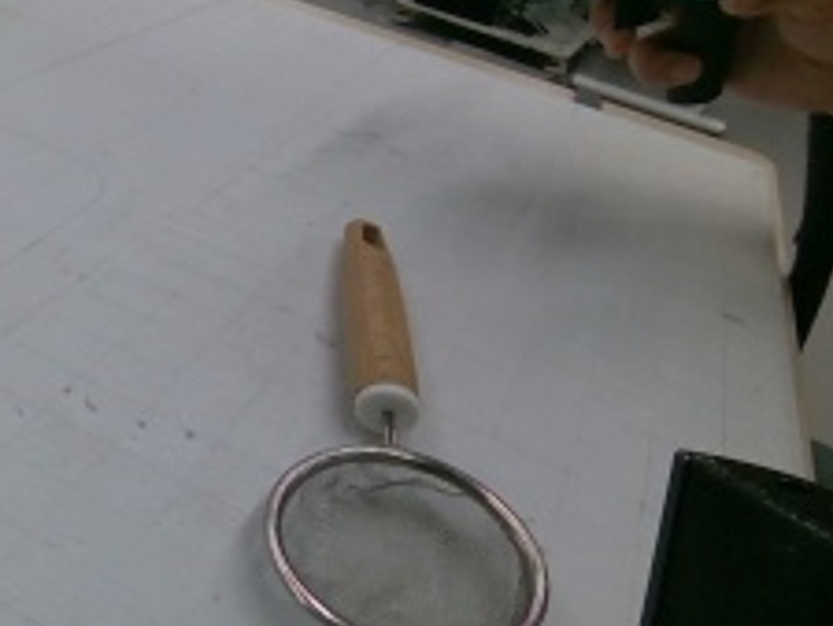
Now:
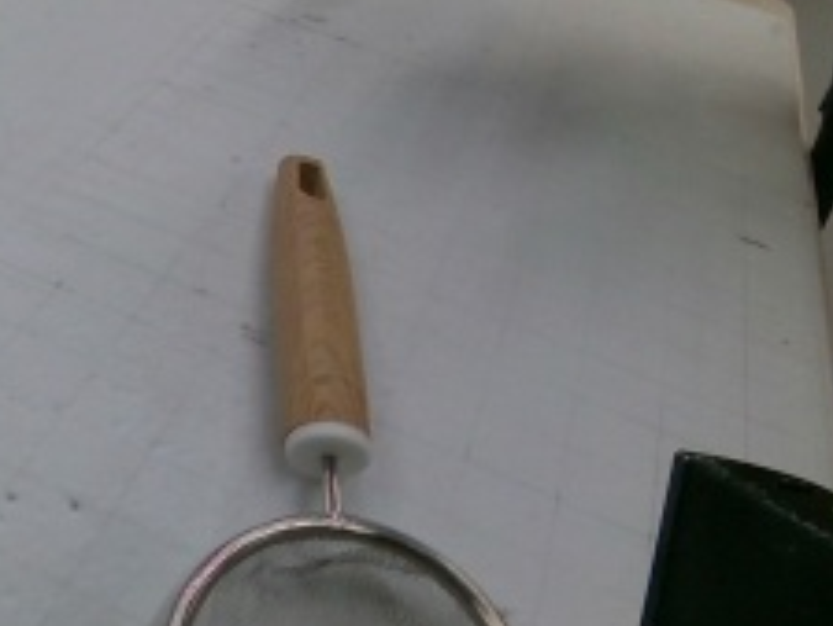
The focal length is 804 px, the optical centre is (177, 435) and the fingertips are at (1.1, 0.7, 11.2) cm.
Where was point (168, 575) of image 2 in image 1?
[262, 486]
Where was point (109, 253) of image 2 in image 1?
[212, 277]
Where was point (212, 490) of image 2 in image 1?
[295, 436]
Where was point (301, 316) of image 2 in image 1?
[367, 319]
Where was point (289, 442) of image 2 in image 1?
[358, 398]
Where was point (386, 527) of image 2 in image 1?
[433, 459]
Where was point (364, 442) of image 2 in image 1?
[416, 403]
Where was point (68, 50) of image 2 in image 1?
[176, 140]
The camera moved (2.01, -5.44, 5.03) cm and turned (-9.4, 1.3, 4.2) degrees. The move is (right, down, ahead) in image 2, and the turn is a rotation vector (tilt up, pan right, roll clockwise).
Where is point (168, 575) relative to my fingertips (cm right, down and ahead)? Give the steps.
Same point in image 1: (262, 486)
Lens distortion: small
Without the rotation = (262, 486) rotated by (9.4, -1.3, -4.2) degrees = (243, 348)
Parallax in y = 348 - 575 = -227 px
Pixels from centre = 348 - 435 = -87 px
Depth = (focal length * move down - pixels from centre * move ahead) / parallax = (804 * (-5.44) - (-87) * 5.03) / (-227) = (-4373.76 - (-437.61)) / (-227) = -3936.15 / (-227) = 17.3 cm
Right of the camera = (x - centre x) * depth / focal length = (168 - 177) * 17.3 / 804 = -0.2 cm
Down from the camera = (y - centre y) * depth / focal length = (575 - 435) * 17.3 / 804 = 3.0 cm
From the fingertips = (right, down, depth) - fingertips = (-0.2, 3.0, 17.3) - (1.1, 0.7, 11.2) = (-1.3, 2.3, 6.1) cm
Would closing now pinch that exact spot? no
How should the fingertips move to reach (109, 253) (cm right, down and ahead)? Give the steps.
Same point in image 1: (212, 277)
Lens distortion: small
Without the rotation = (212, 277) rotated by (9.4, -1.3, -4.2) degrees = (178, 133)
Parallax in y = 133 - 253 = -120 px
Pixels from centre = 133 - 435 = -302 px
Depth = (focal length * move down - pixels from centre * move ahead) / parallax = (804 * (-5.44) - (-302) * 5.03) / (-120) = (-4373.76 - (-1519.06)) / (-120) = -2854.7 / (-120) = 23.8 cm
Right of the camera = (x - centre x) * depth / focal length = (109 - 177) * 23.8 / 804 = -2.0 cm
Down from the camera = (y - centre y) * depth / focal length = (253 - 435) * 23.8 / 804 = -5.4 cm
From the fingertips = (right, down, depth) - fingertips = (-2.0, -5.4, 23.8) - (1.1, 0.7, 11.2) = (-3.1, -6.1, 12.6) cm
Would closing now pinch that exact spot? no
